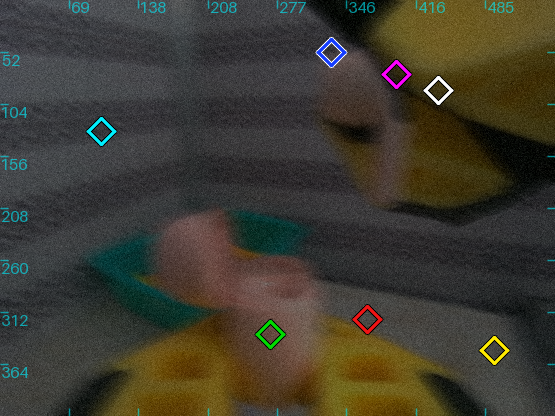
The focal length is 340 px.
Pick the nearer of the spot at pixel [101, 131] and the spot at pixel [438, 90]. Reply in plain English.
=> Pretty sure it's the spot at pixel [438, 90].
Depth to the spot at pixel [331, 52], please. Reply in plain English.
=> Close to 64.7 centimetres.
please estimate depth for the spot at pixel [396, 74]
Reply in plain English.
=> Around 6.5 centimetres.
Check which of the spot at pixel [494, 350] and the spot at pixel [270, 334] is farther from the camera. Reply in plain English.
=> The spot at pixel [494, 350] is farther.
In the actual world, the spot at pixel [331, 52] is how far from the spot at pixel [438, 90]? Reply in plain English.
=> Estimated: 65.0 centimetres.
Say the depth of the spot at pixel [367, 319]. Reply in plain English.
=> 58.7 centimetres or so.
